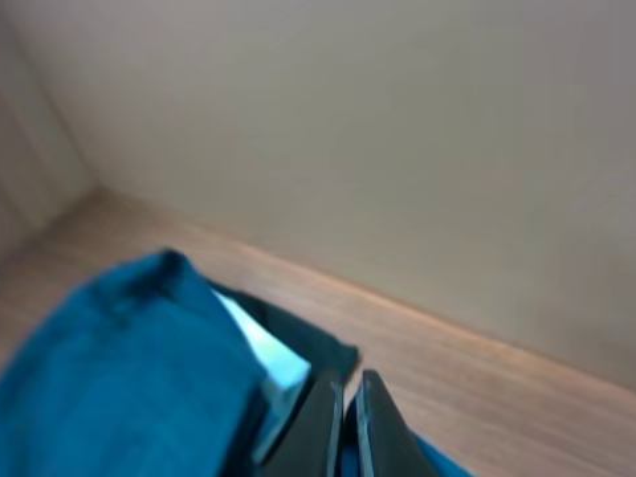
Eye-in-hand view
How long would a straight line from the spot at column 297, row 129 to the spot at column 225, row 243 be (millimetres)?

approx. 257 millimeters

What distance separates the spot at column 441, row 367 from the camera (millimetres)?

approx. 468 millimeters

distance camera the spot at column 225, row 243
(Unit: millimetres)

approx. 611 millimeters

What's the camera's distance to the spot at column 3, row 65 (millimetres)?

approx. 533 millimeters

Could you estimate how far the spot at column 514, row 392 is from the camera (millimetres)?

approx. 443 millimeters

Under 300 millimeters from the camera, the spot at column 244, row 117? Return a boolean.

false

